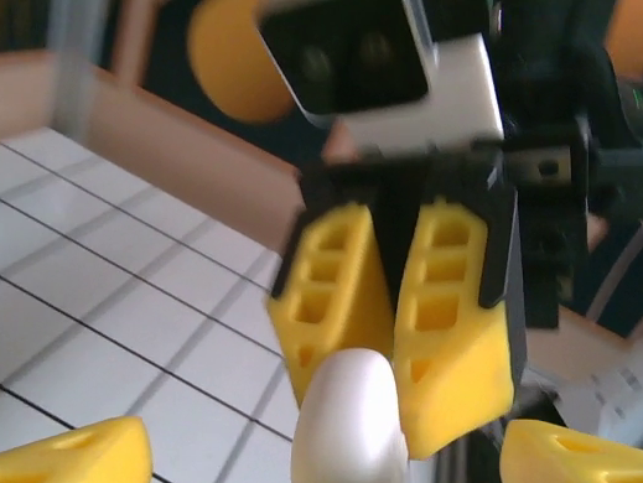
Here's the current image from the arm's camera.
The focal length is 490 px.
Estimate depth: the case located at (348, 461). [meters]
approx. 0.091 m
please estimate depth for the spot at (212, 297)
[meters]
approx. 0.603 m
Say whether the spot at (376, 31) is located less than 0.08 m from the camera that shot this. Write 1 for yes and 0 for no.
0
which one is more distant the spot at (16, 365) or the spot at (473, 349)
the spot at (16, 365)
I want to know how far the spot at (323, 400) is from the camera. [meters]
approx. 0.100 m
